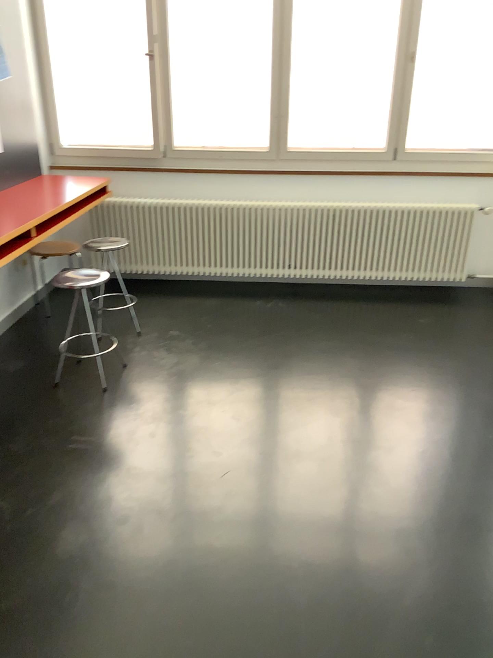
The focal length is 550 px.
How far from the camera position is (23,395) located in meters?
2.91

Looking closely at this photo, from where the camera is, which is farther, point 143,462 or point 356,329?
point 356,329

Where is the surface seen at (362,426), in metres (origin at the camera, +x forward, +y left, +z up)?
(2.67, -0.57, -0.51)

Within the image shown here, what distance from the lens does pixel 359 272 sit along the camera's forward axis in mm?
4395

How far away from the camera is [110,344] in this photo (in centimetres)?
346

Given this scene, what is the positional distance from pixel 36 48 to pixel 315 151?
2143mm

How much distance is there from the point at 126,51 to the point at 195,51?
53cm

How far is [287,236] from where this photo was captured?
4.34m

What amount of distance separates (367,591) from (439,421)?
1146 millimetres

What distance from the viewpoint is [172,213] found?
14.1 feet

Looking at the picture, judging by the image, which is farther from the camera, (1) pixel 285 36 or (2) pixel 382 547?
(1) pixel 285 36

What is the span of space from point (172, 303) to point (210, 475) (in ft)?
6.58

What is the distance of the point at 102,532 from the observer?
202 cm

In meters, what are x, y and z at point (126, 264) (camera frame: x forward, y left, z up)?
(4.52, 0.99, 0.47)

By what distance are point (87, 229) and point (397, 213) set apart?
2.44 meters

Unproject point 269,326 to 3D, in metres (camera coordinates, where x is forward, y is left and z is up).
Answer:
(3.75, -0.17, -0.03)

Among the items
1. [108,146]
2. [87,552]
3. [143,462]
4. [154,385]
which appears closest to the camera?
[87,552]

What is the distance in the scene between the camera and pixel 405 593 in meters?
1.79

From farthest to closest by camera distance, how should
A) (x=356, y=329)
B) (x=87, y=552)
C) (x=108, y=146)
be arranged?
(x=108, y=146), (x=356, y=329), (x=87, y=552)

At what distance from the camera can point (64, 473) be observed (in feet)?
7.63

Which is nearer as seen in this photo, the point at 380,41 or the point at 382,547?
the point at 382,547

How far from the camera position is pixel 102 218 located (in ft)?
14.2

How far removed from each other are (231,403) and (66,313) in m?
1.63
